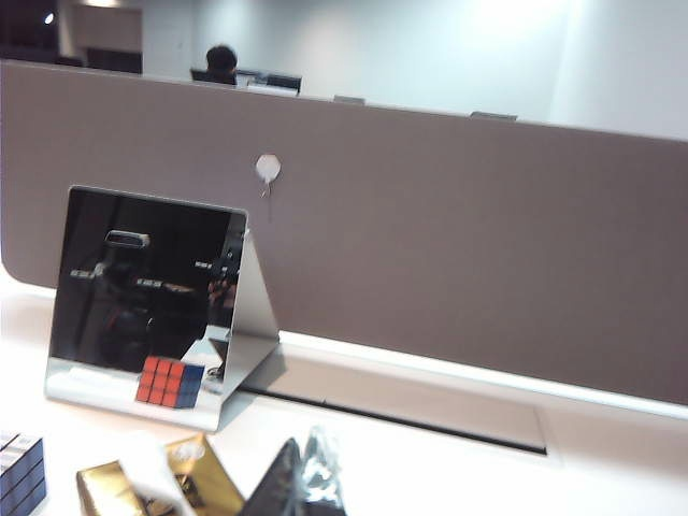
### How far is it from point x=455, y=487 over to point x=321, y=393?
Options: 809 millimetres | 1668 millimetres | 191 millimetres | 393 millimetres
191 millimetres

### How far is point x=574, y=47 from me, looking through this camera?
Options: 3514 millimetres | 2153 millimetres | 5736 millimetres
3514 millimetres

### Please compute the straight-line distance between point x=646, y=81 and point x=644, y=94.
Options: 76 millimetres | 123 millimetres
76 millimetres

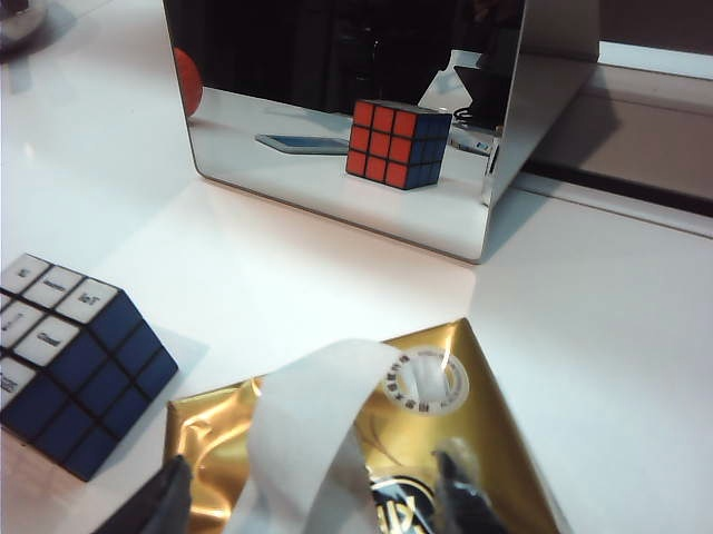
### How far is it from point x=509, y=110 over to point x=168, y=465?
Options: 182 millimetres | 88 millimetres
182 millimetres

### How far is point x=106, y=383 from me, looking through this camera?
Options: 414 millimetres | 193 millimetres
193 millimetres

### Please compute the straight-line distance between point x=364, y=117 and point x=596, y=125.
Options: 162 millimetres | 259 millimetres
162 millimetres

